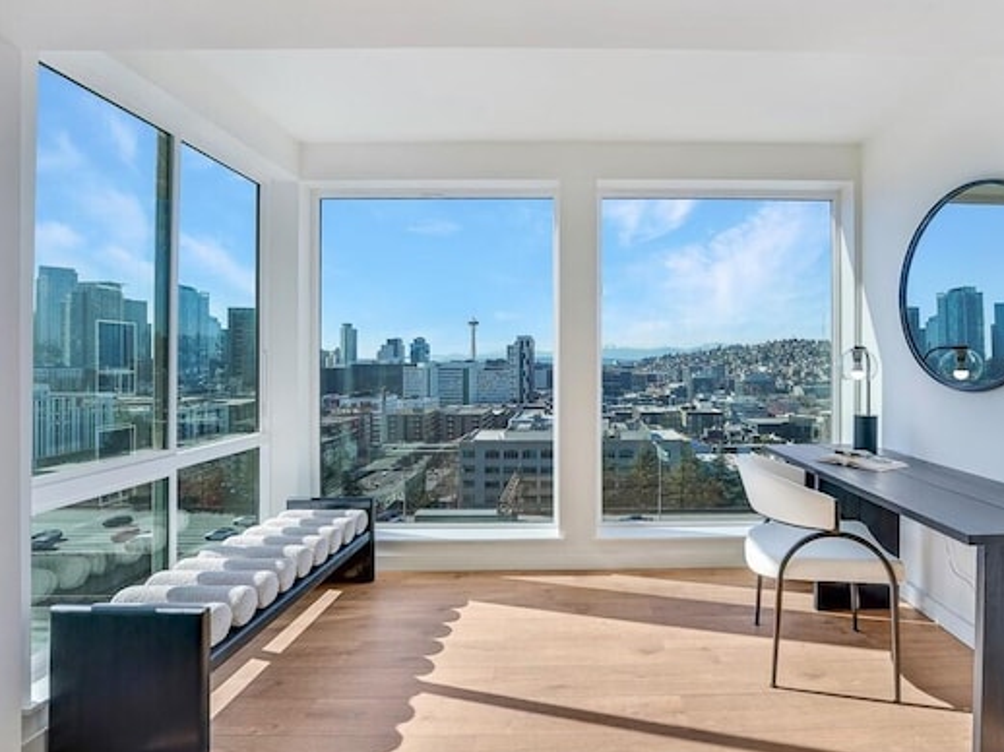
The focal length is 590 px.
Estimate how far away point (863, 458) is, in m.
2.62
